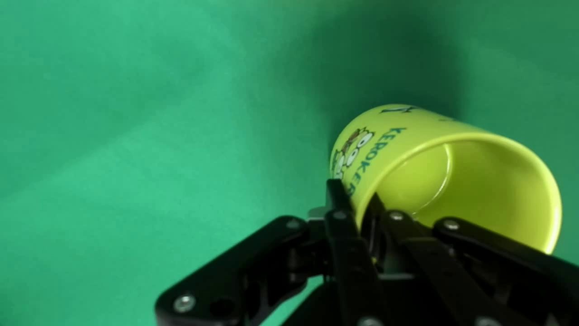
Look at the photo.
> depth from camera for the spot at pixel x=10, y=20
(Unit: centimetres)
21.6
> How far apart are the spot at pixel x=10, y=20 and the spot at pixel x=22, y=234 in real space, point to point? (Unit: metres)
0.157
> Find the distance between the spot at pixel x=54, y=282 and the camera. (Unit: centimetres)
27.2
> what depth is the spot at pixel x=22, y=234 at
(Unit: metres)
0.260
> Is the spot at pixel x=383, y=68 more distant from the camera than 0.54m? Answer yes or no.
No.
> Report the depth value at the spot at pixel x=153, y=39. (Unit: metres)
0.217
